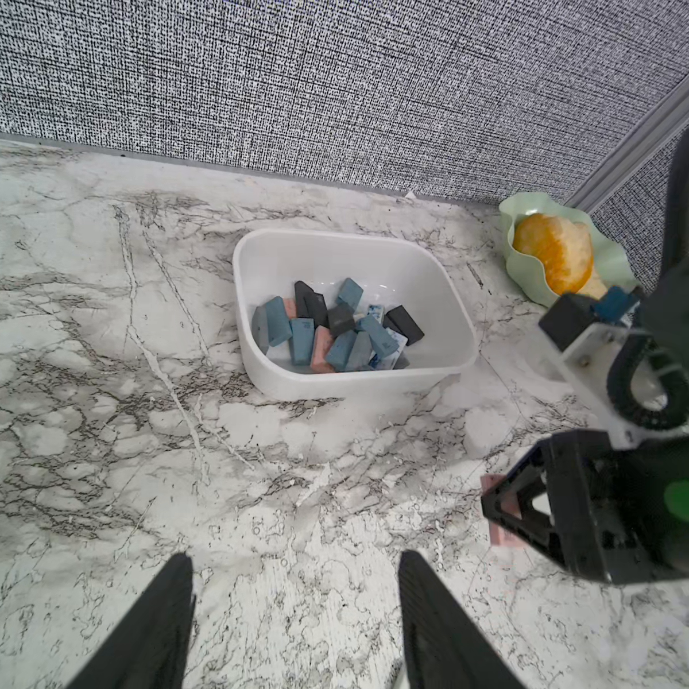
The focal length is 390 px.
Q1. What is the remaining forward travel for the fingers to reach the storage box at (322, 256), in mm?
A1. 356 mm

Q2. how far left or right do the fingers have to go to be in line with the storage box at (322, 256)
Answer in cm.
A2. right 3.7 cm

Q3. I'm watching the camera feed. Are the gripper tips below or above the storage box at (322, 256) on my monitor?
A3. below

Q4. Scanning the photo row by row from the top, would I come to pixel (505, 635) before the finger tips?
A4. no

